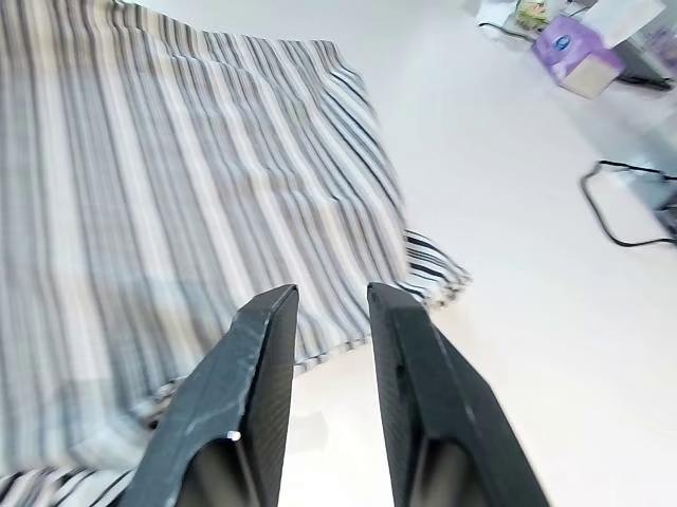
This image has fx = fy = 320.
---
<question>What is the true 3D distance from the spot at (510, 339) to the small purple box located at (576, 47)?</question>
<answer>~566 mm</answer>
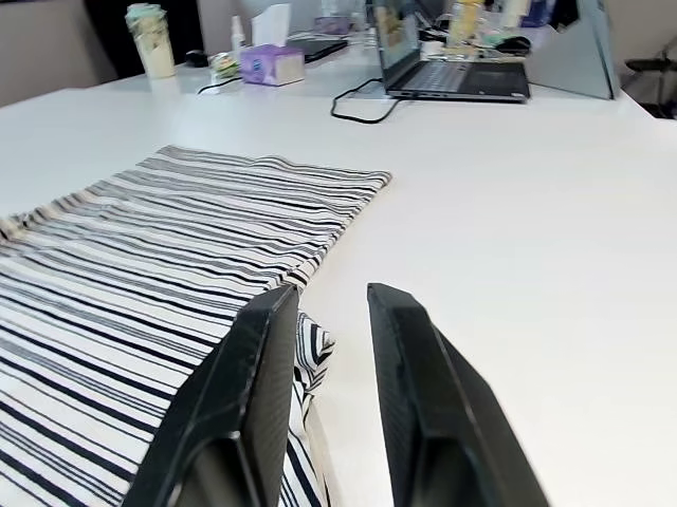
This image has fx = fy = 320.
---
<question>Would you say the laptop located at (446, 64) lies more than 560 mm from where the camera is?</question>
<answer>Yes</answer>
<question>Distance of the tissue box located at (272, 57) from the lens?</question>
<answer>~691 mm</answer>
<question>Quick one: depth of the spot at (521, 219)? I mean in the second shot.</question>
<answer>~295 mm</answer>
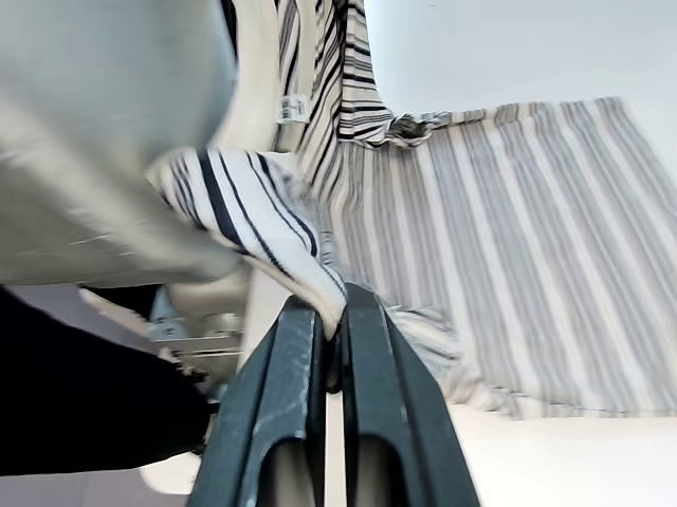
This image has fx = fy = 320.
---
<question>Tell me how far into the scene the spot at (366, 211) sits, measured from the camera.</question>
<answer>~301 mm</answer>
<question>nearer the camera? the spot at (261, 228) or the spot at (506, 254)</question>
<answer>The spot at (261, 228)</answer>
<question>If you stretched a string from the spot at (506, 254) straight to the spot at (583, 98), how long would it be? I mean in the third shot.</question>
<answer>~234 mm</answer>
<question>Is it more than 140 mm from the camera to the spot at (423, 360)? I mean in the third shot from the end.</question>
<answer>No</answer>
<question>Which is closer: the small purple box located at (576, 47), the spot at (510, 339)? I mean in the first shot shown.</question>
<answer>The spot at (510, 339)</answer>
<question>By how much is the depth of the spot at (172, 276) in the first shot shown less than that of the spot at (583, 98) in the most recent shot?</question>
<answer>173 mm</answer>
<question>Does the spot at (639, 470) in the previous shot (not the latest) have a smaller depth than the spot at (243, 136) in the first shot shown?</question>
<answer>Yes</answer>
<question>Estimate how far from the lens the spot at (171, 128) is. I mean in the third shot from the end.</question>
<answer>~230 mm</answer>
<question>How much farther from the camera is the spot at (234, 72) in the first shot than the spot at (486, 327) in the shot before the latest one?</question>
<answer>80 mm</answer>
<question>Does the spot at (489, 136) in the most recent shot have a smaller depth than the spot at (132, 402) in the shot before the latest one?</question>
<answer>No</answer>
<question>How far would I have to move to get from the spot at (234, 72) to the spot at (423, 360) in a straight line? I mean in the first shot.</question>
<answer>~315 mm</answer>
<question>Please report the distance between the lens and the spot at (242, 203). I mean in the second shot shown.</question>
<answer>~336 mm</answer>
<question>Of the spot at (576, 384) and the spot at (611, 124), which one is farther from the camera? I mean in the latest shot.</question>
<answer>The spot at (611, 124)</answer>
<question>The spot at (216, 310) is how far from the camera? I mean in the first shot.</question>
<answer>~176 mm</answer>
